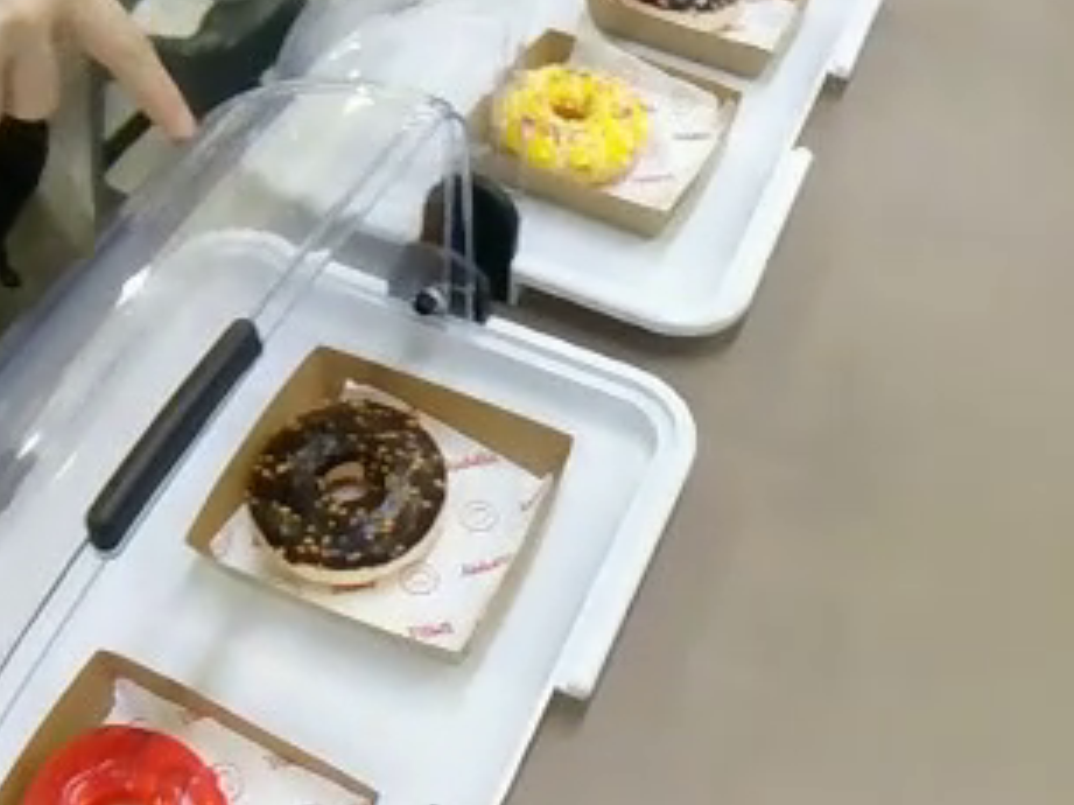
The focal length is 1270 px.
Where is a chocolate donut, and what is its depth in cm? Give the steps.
Location: (344, 481)
Endpoints: (246, 484), (446, 484)
Size in pixels = 446 - 246 = 200 px
True size ~ 9.5 cm
Distance = focal length * true size / size in pixels = 1270 * 9.5 / 200 = 60.3 cm
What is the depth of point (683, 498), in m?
0.634
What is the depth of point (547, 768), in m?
0.538
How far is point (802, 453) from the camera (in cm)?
66.5
